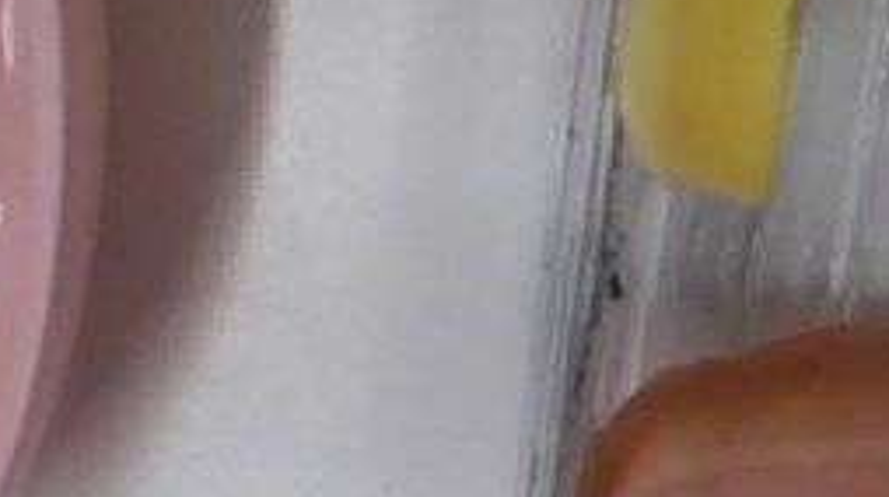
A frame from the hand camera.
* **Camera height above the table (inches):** 7.2
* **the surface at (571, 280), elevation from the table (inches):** 0.0
